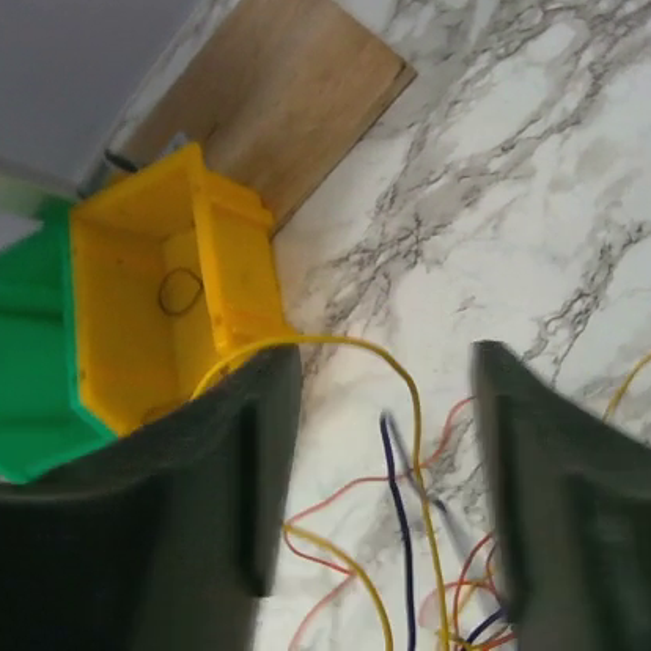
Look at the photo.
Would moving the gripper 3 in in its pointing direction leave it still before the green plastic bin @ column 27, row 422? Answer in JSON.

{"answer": true}

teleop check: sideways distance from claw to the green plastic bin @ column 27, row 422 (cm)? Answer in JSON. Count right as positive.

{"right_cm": -28.8}

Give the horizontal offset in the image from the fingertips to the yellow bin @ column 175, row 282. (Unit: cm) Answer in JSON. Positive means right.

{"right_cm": -17.7}

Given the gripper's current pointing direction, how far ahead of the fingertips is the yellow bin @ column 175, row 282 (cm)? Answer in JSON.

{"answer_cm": 22.8}

